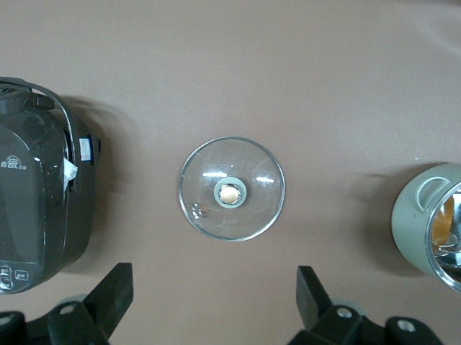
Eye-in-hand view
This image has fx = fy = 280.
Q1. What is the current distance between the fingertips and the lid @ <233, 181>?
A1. Around 428 mm

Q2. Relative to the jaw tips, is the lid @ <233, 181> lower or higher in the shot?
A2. Higher

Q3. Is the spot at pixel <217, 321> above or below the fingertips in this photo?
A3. Below

